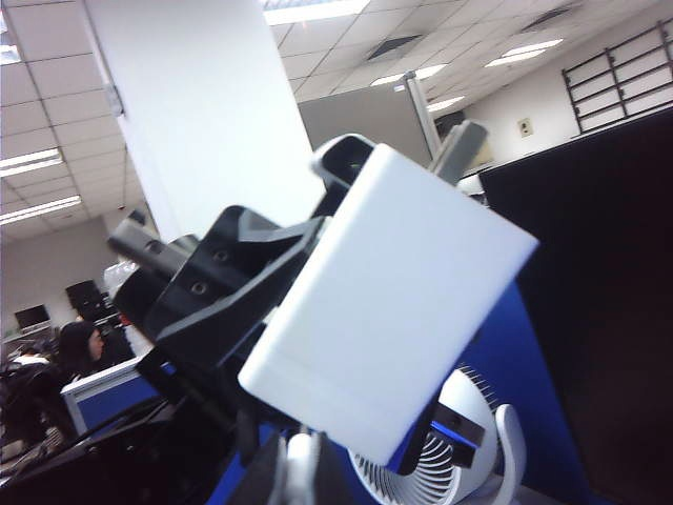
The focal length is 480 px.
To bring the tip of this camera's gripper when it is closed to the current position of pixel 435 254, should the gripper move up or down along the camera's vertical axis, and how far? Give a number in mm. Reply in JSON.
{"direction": "up", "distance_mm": 36}

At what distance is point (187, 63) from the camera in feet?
6.213

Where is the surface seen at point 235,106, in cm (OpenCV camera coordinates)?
(-43.2, -57.8, 192.4)

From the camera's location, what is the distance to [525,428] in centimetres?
76.5

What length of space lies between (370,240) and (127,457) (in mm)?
231

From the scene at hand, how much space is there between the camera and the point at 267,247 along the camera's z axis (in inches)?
6.37

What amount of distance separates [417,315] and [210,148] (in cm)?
189.0

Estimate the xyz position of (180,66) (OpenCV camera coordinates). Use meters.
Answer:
(-0.636, -0.722, 1.884)

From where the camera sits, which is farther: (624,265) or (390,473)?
(390,473)

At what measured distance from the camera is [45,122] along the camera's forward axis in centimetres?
344.7

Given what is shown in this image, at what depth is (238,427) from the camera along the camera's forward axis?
0.774 ft

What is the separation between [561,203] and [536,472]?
0.569m

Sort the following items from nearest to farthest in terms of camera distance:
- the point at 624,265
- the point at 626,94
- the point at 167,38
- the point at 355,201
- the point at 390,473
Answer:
the point at 355,201 → the point at 624,265 → the point at 390,473 → the point at 167,38 → the point at 626,94

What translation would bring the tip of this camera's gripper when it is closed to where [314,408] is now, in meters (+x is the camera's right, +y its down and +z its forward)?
(0.003, -0.002, 0.011)

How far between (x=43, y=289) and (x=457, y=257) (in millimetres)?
5834

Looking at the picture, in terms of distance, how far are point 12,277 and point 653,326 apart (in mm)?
5841

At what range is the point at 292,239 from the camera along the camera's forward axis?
0.143 m

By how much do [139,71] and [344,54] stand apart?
263.9cm

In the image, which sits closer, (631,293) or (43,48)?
(631,293)

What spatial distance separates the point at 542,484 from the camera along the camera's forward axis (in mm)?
791

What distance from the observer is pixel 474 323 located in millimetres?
107

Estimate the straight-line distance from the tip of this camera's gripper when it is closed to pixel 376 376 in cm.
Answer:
2.2

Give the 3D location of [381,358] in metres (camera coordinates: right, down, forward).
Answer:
(0.009, 0.024, 0.107)

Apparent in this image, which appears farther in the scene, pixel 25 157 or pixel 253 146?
pixel 25 157

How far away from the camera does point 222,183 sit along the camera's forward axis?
186.5 cm

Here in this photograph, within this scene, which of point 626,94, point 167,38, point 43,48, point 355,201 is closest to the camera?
point 355,201

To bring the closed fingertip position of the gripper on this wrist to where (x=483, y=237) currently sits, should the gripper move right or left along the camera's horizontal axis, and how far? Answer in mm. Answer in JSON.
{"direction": "right", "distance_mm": 39}
